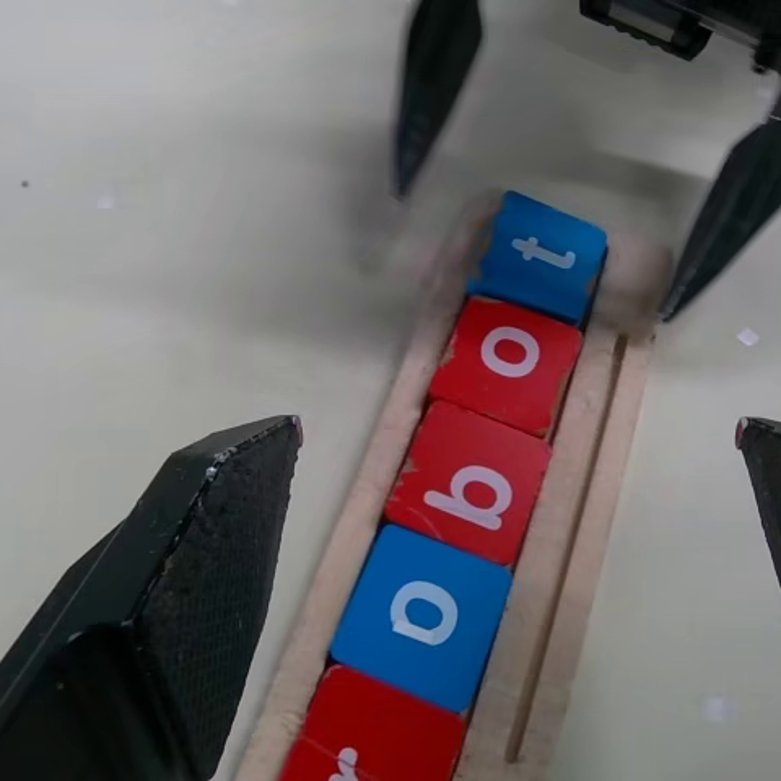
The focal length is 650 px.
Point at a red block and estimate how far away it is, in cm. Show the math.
Location: (467, 487)
Edges: (408, 458), (532, 506)
Size in the image = √((532 - 408)² + (506 - 458)²) = 133 px
True size ≈ 3.2 cm
Depth = focal length · true size / size in the image = 650 · 3.2 / 133 = 15.6 cm
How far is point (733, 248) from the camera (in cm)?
14.7
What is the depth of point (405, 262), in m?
0.182
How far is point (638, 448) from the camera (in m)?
0.166
